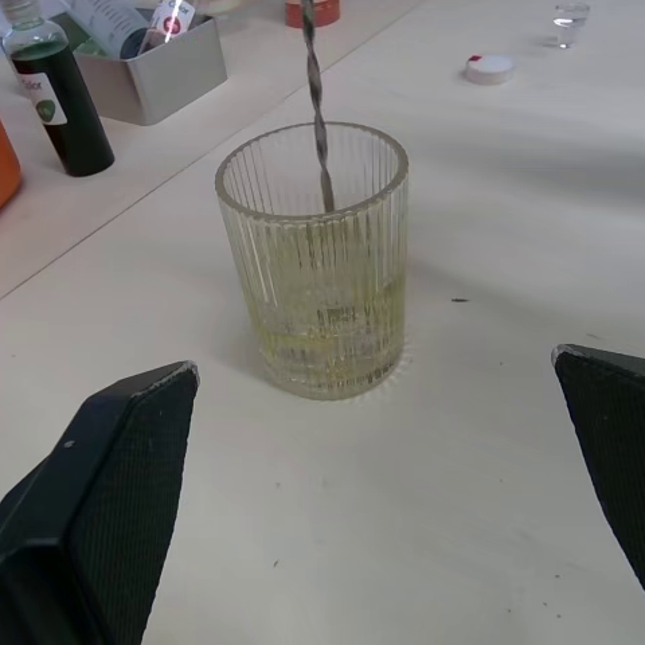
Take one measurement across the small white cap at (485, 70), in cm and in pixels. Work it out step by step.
Physical size ≈ 3.9 cm
Endpoints: (464, 70), (512, 70)
Size in the image = 512 − 464 = 48 px
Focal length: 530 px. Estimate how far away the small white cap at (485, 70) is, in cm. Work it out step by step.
Depth = focal length × physical size / size in the image = 530 × 3.9 / 48 = 43.1 cm
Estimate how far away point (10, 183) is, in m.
0.369
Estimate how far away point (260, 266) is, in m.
0.185
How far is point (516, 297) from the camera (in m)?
0.267
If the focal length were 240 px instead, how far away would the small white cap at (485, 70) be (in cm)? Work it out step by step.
Depth = focal length × physical size / size in the image = 240 × 3.9 / 48 = 19.5 cm
